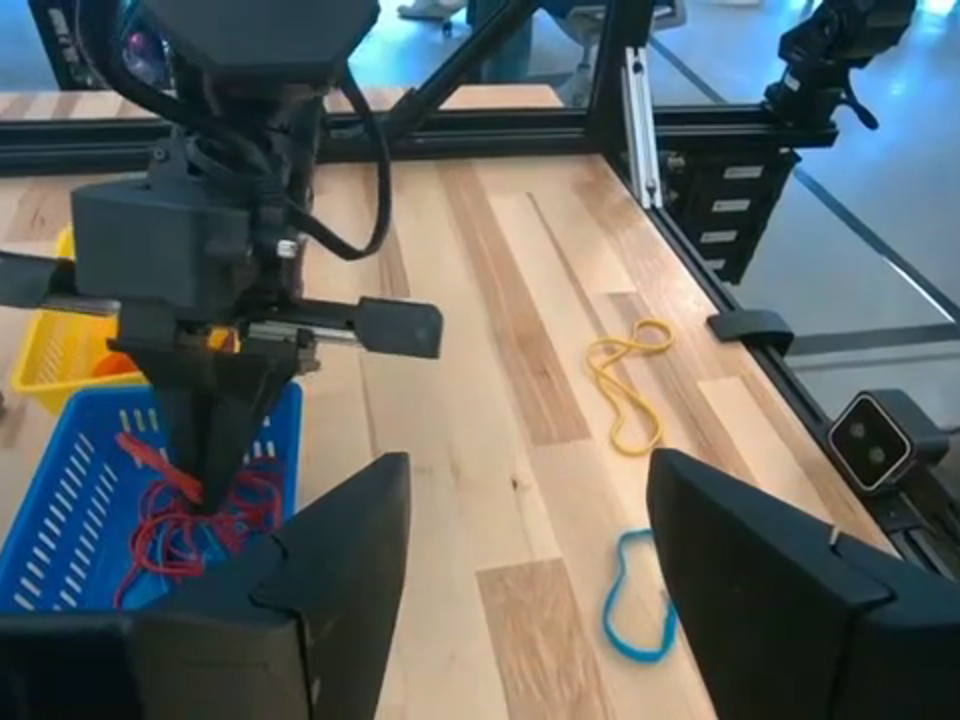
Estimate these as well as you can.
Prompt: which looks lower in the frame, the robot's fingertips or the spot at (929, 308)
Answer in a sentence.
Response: In the frame, the robot's fingertips appear lower than the spot at (929, 308).

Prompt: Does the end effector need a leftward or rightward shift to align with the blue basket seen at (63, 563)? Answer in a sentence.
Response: For the blue basket, it's left.

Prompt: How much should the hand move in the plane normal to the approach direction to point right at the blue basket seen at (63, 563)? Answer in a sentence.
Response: It's 19.7 cm left and 12.6 cm down.

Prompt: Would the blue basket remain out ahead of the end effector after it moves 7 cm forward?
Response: yep

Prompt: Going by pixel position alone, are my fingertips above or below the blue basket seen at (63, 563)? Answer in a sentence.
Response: The fingertips appear above the blue basket seen at (63, 563) in the photo.

